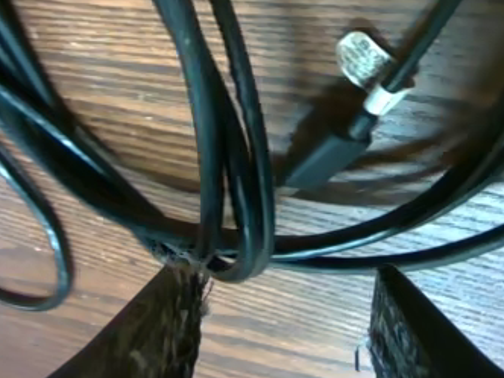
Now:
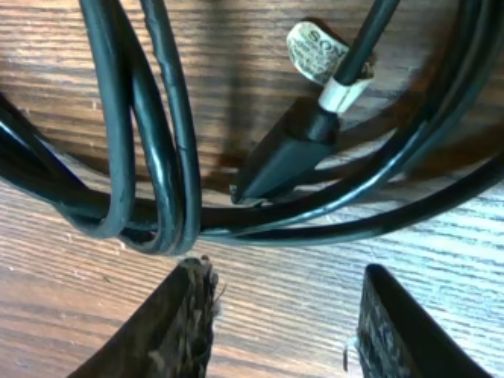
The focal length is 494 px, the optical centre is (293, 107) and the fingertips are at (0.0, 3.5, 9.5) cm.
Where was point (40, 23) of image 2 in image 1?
[96, 19]
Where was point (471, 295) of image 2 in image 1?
[483, 284]
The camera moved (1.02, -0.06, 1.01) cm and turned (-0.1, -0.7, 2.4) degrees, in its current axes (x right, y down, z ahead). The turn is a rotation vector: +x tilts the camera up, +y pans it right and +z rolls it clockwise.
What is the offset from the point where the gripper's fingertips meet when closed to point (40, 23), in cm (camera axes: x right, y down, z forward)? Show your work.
Same point in image 1: (96, 19)
Lens distortion: small
With the camera's turn undone = (96, 19) rotated by (0.1, 0.7, -2.4) degrees = (99, 27)
Parallax in x = 99 - 40 = 59 px
Pixels from centre = 99 - 293 = -194 px
Depth = (focal length · move right - pixels from centre · move ahead) / parallax = (494 · 1.02 - (-194) · 1.01) / 59 = (503.88 - (-195.94)) / 59 = 699.82 / 59 = 11.9 cm
Right of the camera = (x - centre x) · depth / focal length = (40 - 293) · 11.9 / 494 = -6.1 cm
Down from the camera = (y - centre y) · depth / focal length = (23 - 107) · 11.9 / 494 = -2.0 cm
From the fingertips = (right, down, depth) - fingertips = (-6.1, -2.0, 11.9) - (0.0, 3.5, 9.5) = (-6.1, -5.5, 2.4) cm
Would the fingertips close on that exact spot? no
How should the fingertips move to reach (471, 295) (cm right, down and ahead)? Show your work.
Same point in image 1: (483, 284)
Lens distortion: small
With the camera's turn undone = (483, 284) rotated by (0.1, 0.7, -2.4) degrees = (497, 276)
Parallax in x = 497 - 471 = 26 px
Pixels from centre = 497 - 293 = 204 px
Depth = (focal length · move right - pixels from centre · move ahead) / parallax = (494 · 1.02 - 204 · 1.01) / 26 = (503.88 - 206.04) / 26 = 297.84 / 26 = 11.5 cm
Right of the camera = (x - centre x) · depth / focal length = (471 - 293) · 11.5 / 494 = 4.1 cm
Down from the camera = (y - centre y) · depth / focal length = (295 - 107) · 11.5 / 494 = 4.4 cm
From the fingertips = (right, down, depth) - fingertips = (4.1, 4.4, 11.5) - (0.0, 3.5, 9.5) = (4.1, 0.9, 2.0) cm
Would the fingertips close on that exact spot? maybe
